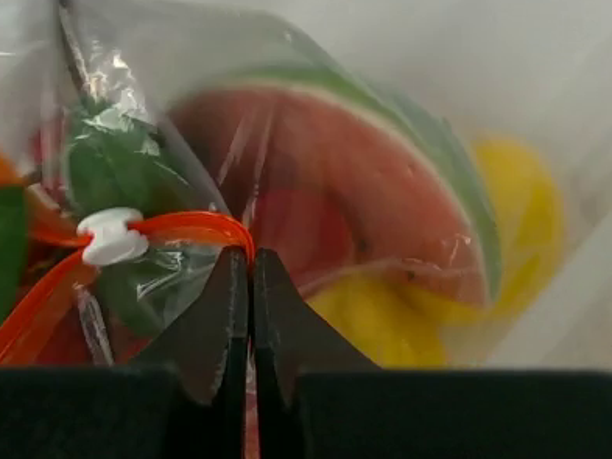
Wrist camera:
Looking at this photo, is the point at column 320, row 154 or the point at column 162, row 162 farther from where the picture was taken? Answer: point at column 320, row 154
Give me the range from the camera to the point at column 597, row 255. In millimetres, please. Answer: 275
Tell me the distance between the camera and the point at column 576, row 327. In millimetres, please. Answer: 271
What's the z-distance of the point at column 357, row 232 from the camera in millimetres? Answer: 205
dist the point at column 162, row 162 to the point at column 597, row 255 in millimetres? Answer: 202
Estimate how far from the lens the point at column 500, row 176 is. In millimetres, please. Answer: 282
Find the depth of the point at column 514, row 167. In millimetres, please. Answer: 285
